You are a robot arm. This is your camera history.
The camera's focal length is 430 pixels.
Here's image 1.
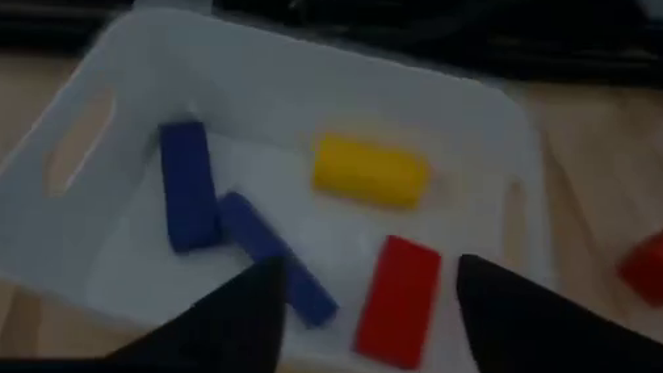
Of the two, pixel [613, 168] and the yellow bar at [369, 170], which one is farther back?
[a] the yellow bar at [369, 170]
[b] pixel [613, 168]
[b] pixel [613, 168]

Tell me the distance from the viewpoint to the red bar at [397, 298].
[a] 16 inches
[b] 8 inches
[b] 8 inches

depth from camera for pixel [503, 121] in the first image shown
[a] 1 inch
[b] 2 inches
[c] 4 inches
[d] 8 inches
[d] 8 inches

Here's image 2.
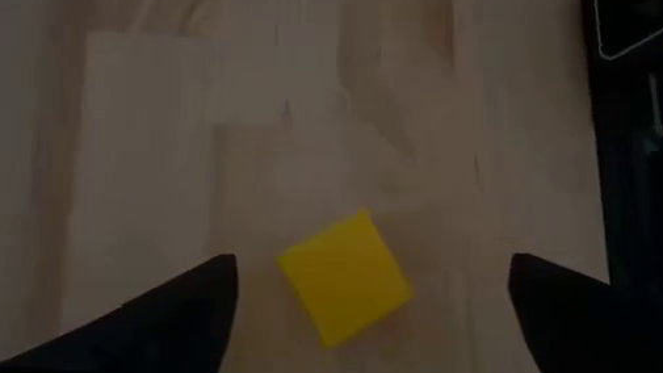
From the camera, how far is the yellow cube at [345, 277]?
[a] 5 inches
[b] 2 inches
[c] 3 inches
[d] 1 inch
[a] 5 inches

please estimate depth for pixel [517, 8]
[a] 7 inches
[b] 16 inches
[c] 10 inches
[a] 7 inches

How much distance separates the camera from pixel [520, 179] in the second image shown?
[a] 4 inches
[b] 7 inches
[b] 7 inches

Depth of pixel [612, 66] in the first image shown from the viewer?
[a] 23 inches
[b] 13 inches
[b] 13 inches

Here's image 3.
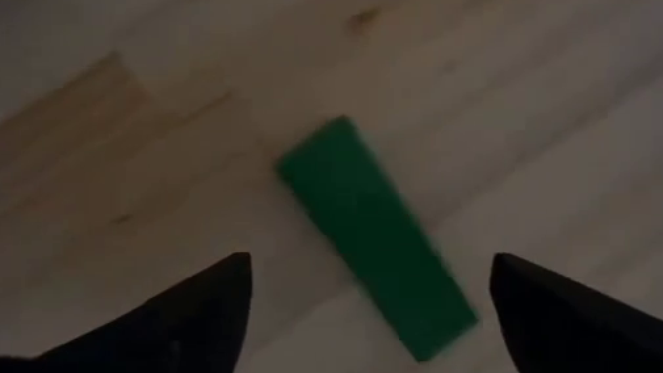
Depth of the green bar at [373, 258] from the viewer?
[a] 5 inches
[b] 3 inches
[a] 5 inches

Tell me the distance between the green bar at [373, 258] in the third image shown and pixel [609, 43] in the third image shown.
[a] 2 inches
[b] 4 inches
[b] 4 inches

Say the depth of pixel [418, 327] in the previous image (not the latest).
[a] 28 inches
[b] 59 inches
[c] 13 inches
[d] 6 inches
[d] 6 inches

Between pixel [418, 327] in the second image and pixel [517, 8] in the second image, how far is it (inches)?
5 inches

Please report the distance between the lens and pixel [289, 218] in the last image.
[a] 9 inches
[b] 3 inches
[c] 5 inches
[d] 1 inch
[c] 5 inches

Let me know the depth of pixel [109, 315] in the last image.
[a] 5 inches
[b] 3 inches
[a] 5 inches

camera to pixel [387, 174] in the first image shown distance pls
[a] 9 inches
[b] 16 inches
[a] 9 inches

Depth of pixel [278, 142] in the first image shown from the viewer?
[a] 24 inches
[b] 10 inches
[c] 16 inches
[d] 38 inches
[b] 10 inches

